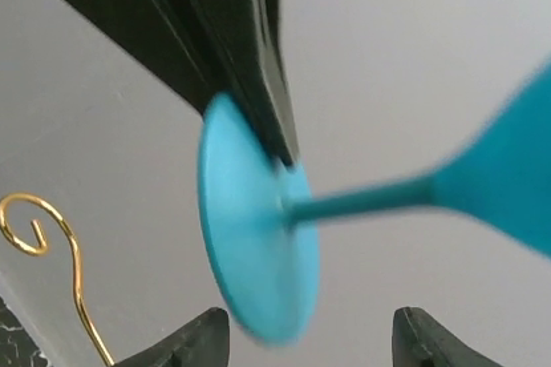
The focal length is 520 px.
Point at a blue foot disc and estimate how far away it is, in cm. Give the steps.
Pixel: (266, 265)
Opposite edges: (238, 109), (279, 345)
Size in pixels = √((279 - 238)² + (345 - 109)²) = 240 px
Actual size ≈ 6.4 cm
Depth = focal length · actual size / size in pixels = 520 · 6.4 / 240 = 13.9 cm
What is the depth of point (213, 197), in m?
0.122
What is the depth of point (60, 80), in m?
0.560
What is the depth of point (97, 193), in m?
0.584
